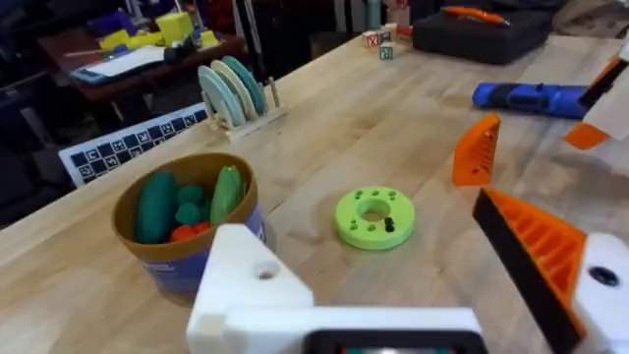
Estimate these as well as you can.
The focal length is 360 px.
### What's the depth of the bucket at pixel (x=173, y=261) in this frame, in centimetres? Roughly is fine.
30 cm

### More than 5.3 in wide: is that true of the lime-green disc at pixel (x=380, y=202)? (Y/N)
N

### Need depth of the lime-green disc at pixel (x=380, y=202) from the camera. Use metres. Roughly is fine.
0.41 m

